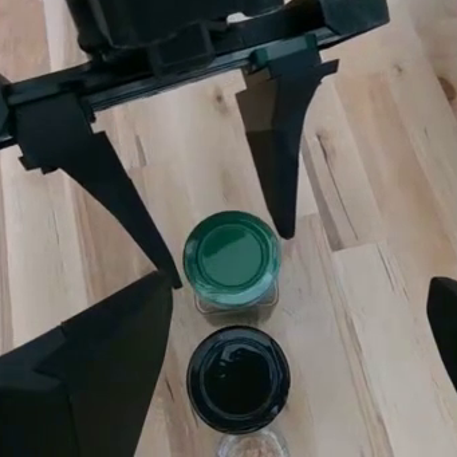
How far should the jaws open to grab the green-lidded jar at [231, 253]? That'd be about 4.3 centimeters.
depth from camera for the green-lidded jar at [231, 253] About 19.9 centimeters.
Find the distance between the lid at [237, 378] and the camera. Somewhere near 18.4 centimeters.
